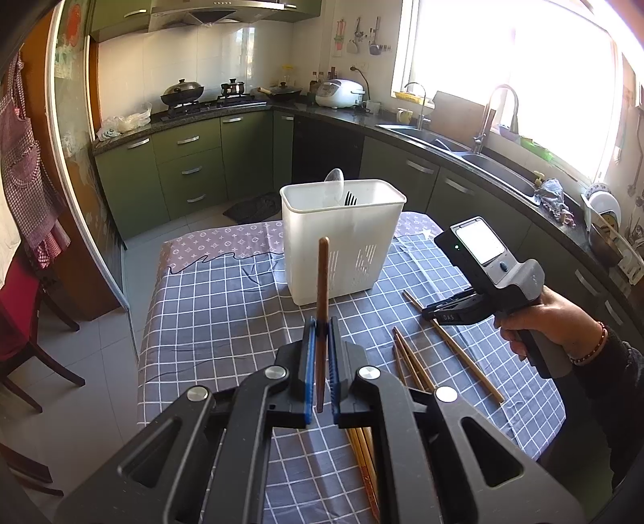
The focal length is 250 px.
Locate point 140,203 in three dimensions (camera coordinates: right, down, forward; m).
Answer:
(-1.189, -0.399, 1.293)

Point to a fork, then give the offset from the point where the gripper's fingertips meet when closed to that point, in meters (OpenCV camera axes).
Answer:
(350, 199), offset (0.035, -0.109, 0.147)

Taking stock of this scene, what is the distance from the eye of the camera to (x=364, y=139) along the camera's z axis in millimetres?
1024

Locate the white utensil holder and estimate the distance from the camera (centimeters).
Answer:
[342,258], 30.3 centimeters

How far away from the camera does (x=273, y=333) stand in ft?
1.017

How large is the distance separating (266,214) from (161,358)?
1.615m

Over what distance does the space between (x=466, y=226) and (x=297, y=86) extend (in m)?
2.165

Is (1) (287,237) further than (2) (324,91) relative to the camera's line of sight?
No

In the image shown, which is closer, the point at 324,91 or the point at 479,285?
the point at 479,285

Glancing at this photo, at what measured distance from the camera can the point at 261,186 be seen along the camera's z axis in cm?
187.7

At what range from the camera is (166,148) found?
120.0 cm

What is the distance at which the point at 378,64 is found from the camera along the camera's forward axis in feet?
4.111

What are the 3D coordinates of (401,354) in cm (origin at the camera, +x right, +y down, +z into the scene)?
(10.7, 11.9, 29.8)

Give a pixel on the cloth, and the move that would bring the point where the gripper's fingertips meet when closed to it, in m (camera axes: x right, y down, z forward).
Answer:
(445, 366), offset (0.170, 0.103, 0.152)

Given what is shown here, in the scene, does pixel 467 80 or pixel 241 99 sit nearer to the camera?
pixel 467 80

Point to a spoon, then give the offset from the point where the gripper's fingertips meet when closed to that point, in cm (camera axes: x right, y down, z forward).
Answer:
(335, 186), offset (1.9, -13.0, 16.2)

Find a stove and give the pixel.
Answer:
(201, 100)

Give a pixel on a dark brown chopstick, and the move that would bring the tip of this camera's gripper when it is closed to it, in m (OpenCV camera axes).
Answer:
(322, 290), offset (0.001, -0.022, -0.017)

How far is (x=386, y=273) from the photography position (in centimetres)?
41.0

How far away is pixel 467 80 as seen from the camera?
0.951m

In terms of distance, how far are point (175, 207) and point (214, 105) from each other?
804mm

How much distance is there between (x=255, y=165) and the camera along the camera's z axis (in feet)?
5.610

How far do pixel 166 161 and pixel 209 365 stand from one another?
150.8 cm
